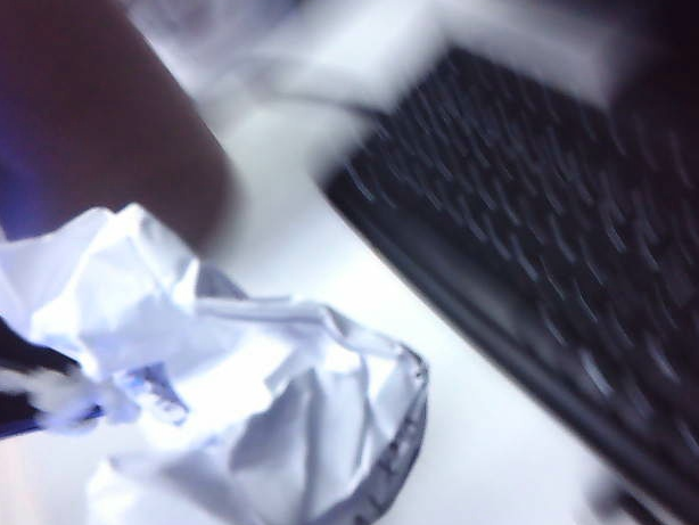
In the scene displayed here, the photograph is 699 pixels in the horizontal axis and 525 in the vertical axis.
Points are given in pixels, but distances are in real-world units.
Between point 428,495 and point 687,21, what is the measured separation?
340 mm

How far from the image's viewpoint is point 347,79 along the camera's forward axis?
0.466m

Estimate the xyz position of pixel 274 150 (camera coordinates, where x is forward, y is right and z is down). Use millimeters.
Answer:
(460, -66, -99)

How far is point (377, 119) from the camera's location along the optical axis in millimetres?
390

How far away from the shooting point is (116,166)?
0.311 meters

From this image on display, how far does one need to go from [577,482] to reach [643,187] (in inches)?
6.11

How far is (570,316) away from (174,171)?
0.852 feet

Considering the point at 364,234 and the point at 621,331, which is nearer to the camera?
the point at 621,331

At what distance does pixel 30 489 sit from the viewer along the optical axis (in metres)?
0.390

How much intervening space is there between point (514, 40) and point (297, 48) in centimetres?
21.7

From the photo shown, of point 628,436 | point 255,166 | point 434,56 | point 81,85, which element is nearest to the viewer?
point 628,436

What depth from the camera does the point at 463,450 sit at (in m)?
0.279

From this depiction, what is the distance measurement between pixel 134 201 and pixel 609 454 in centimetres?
30.2

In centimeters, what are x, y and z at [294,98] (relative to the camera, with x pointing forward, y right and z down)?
(48.3, -5.1, -15.3)

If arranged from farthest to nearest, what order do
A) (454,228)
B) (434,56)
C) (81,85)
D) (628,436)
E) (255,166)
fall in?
(255,166) > (434,56) > (454,228) > (81,85) > (628,436)

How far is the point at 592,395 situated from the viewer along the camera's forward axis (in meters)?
0.250

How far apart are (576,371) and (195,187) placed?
0.882 ft

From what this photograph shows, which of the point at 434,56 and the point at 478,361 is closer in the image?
the point at 478,361

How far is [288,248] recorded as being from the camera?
39.8 cm

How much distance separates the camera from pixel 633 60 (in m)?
0.338

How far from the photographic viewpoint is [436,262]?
31.8 centimetres

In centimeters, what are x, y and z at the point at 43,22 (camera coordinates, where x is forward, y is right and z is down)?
(25.2, -14.8, -11.7)

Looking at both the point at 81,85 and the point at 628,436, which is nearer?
the point at 628,436
